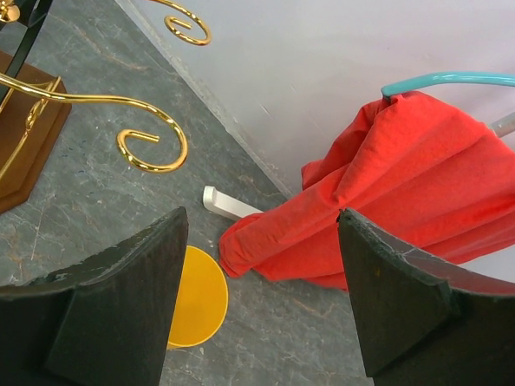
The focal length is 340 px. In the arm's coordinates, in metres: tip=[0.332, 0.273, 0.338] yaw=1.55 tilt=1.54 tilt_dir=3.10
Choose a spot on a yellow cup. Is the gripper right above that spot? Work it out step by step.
Yellow cup: at (201, 303)
Where the gripper would land: (61, 339)
Error right in the image ≈ 0.085 m
Error up in the image ≈ 0.023 m
Image right, in the arm's axes = (cos(yaw), sin(yaw)) = (cos(1.55), sin(1.55)) = (0.021, 1.000)
Image up, in the arm's axes = (-sin(yaw), cos(yaw)) = (-1.000, 0.021)
Move = error right * image right + error up * image up = 0.085 * (0.021, 1.000) + 0.023 * (-1.000, 0.021) = (-0.021, 0.085) m
Goal = tip + move = (0.332, 0.273) + (-0.021, 0.085) = (0.311, 0.358) m
Length of the move = sqrt((-0.021)^2 + 0.085^2) = 0.088 m
Lined up (within 0.02 m)? 0.088 >= 0.02, so no
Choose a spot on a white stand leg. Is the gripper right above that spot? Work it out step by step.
White stand leg: at (218, 203)
Where the gripper would land: (61, 339)
Error right in the image ≈ 0.156 m
Error up in the image ≈ 0.217 m
Image right, in the arm's axes = (cos(yaw), sin(yaw)) = (cos(1.55), sin(1.55)) = (0.021, 1.000)
Image up, in the arm's axes = (-sin(yaw), cos(yaw)) = (-1.000, 0.021)
Move = error right * image right + error up * image up = 0.156 * (0.021, 1.000) + 0.217 * (-1.000, 0.021) = (-0.214, 0.161) m
Goal = tip + move = (0.332, 0.273) + (-0.214, 0.161) = (0.118, 0.434) m
Length of the move = sqrt((-0.214)^2 + 0.161^2) = 0.268 m
Lined up (within 0.02 m)? 0.268 >= 0.02, so no
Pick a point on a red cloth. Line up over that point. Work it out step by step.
Red cloth: at (423, 169)
Where the gripper would land: (61, 339)
Error right in the image ≈ 0.217 m
Error up in the image ≈ 0.139 m
Image right, in the arm's axes = (cos(yaw), sin(yaw)) = (cos(1.55), sin(1.55)) = (0.021, 1.000)
Image up, in the arm's axes = (-sin(yaw), cos(yaw)) = (-1.000, 0.021)
Move = error right * image right + error up * image up = 0.217 * (0.021, 1.000) + 0.139 * (-1.000, 0.021) = (-0.134, 0.220) m
Goal = tip + move = (0.332, 0.273) + (-0.134, 0.220) = (0.198, 0.493) m
Length of the move = sqrt((-0.134)^2 + 0.220^2) = 0.258 m
Lined up already (within 0.02 m)? 0.258 >= 0.02, so no
